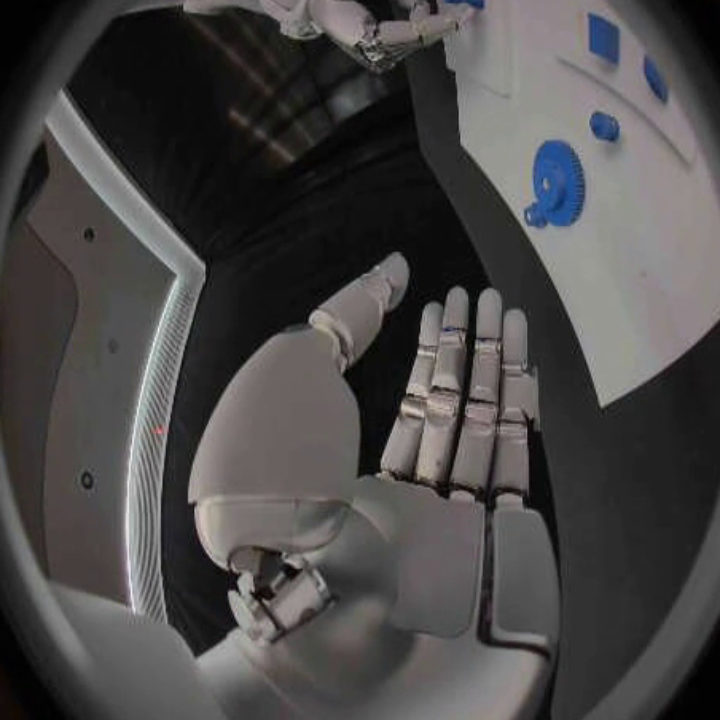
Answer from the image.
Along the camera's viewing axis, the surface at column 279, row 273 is 1.32 m out.
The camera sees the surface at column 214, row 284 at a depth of 1.57 m.
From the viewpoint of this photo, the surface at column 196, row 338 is 1.44 m away.
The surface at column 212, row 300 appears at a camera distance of 1.50 m.
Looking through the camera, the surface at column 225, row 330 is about 1.34 m away.
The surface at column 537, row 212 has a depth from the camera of 0.13 m.
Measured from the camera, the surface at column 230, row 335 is 1.30 m away.
